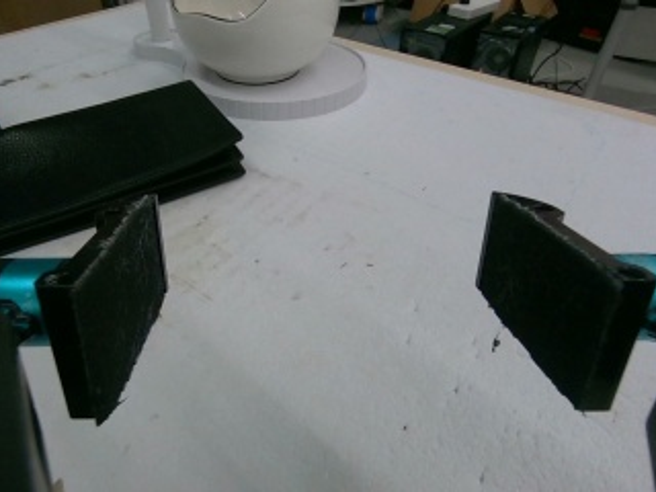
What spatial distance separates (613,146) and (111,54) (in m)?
0.465

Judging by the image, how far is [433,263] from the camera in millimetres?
237

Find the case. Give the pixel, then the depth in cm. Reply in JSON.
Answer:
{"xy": [78, 154], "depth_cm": 26.6}

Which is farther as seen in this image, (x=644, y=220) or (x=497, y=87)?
(x=497, y=87)

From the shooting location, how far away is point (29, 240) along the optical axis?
227 millimetres

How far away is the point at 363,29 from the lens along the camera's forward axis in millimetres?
2687

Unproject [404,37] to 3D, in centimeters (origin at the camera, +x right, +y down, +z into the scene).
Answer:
(25.7, -71.1, 154.6)

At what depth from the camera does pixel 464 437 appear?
167 mm

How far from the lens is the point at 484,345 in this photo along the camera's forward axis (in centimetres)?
19.9

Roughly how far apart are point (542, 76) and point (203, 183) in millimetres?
2236

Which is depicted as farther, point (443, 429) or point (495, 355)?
point (495, 355)

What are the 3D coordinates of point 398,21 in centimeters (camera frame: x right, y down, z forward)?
(43.1, -139.5, 280.8)

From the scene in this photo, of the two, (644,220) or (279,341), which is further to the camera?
(644,220)

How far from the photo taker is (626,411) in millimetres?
181

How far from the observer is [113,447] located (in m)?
0.150

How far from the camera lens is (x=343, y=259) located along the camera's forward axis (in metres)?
0.236

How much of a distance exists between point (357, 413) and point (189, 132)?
0.703ft

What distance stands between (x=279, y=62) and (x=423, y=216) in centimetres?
17.5
